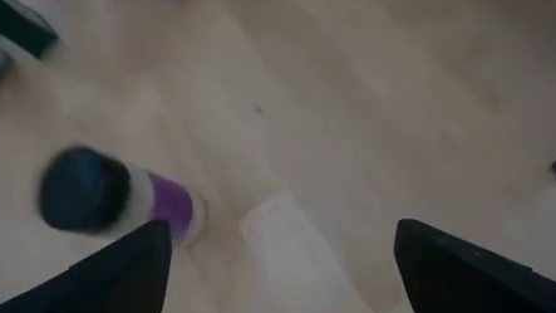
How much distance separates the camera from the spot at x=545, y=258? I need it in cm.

approximately 22.9 cm

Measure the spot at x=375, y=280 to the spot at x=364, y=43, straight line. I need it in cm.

approximately 16.0 cm

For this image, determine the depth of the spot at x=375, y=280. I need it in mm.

approximately 249 mm

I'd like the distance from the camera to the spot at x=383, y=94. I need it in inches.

approximately 11.0 in

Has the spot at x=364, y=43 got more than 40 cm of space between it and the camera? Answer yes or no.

no

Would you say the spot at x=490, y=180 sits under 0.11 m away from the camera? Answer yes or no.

no

